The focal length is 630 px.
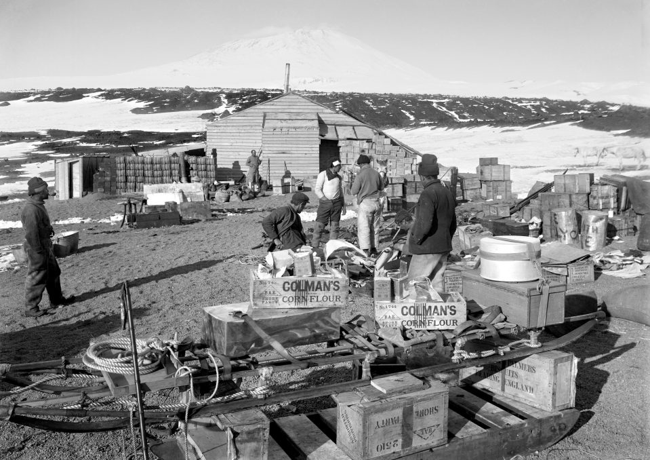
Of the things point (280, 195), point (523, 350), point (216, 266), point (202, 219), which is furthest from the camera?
point (280, 195)

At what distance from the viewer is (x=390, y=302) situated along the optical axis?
17.7ft

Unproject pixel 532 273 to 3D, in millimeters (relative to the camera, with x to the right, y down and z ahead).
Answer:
(1864, 387, 5637)

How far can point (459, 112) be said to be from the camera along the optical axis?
6688 centimetres

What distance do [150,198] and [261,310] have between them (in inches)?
616

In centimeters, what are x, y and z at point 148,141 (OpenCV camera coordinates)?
(-1405, -705, 5003)

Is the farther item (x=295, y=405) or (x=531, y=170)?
(x=531, y=170)

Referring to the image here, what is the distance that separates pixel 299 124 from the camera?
27250mm

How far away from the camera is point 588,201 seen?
46.8 ft

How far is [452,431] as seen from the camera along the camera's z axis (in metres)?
4.71

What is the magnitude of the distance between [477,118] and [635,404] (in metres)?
60.9

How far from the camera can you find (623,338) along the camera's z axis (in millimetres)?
7652

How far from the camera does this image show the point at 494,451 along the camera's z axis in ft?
15.3

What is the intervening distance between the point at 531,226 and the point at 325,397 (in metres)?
9.00

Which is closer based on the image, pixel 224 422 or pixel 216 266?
pixel 224 422

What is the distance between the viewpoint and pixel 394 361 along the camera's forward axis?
5.27 meters

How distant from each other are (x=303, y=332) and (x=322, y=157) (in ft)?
76.1

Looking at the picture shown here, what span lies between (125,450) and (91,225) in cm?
1387

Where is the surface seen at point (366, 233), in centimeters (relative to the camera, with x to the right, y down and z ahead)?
(75, 7, 1136)

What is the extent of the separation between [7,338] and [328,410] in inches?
188

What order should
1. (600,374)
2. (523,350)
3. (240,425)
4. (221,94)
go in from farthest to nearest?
(221,94) → (600,374) → (523,350) → (240,425)

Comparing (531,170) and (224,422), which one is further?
(531,170)

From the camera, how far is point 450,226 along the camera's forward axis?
6660 mm
